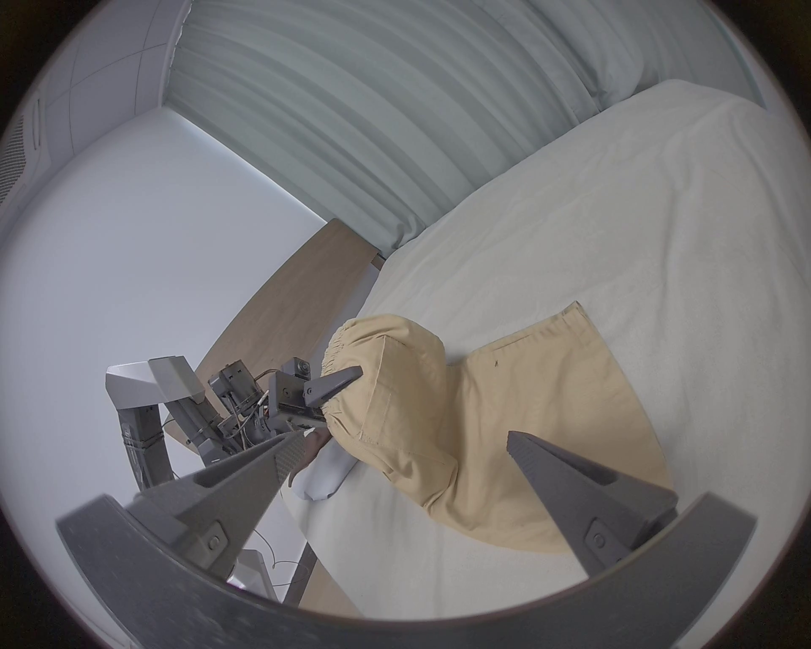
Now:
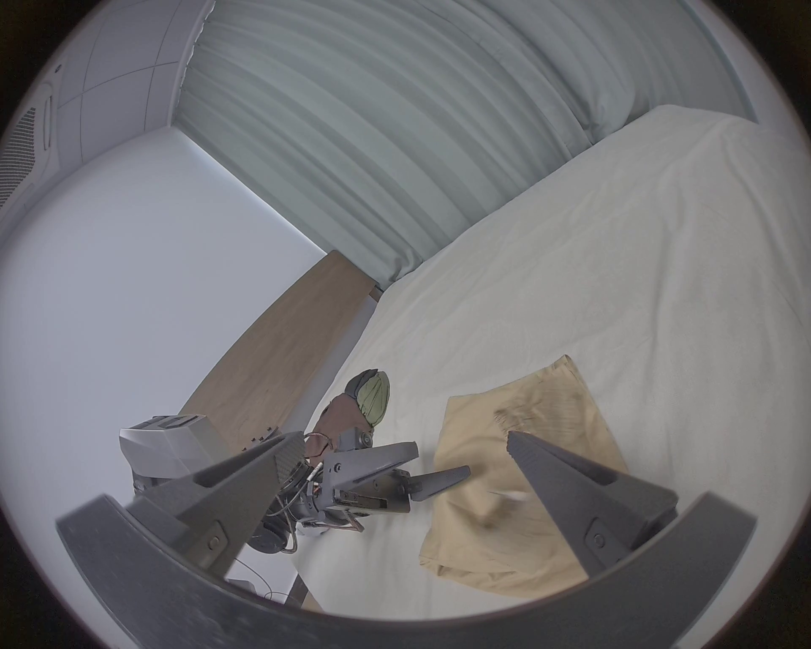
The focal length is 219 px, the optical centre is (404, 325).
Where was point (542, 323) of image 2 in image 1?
[550, 275]
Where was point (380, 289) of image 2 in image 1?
[383, 257]
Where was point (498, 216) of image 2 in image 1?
[504, 179]
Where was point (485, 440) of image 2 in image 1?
[496, 389]
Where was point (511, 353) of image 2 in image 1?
[519, 305]
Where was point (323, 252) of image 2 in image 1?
[324, 221]
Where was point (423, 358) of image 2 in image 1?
[428, 317]
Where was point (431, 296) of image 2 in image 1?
[435, 259]
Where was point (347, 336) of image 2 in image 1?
[351, 304]
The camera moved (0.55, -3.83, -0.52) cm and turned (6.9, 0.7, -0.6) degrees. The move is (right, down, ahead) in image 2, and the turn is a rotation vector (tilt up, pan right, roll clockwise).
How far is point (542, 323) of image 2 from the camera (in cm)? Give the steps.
Match in image 1: (550, 275)
Lens distortion: too large to triangulate
Depth by eye ≈ 33.6 cm
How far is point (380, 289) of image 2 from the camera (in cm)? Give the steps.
Match in image 1: (383, 257)
Lens distortion: small
Without the rotation = (383, 257) rotated by (-6.9, -0.7, 0.6) degrees = (382, 285)
Shift in y = 285 - 289 = -4 px, too small to triangulate
Depth by eye ≈ 154.7 cm
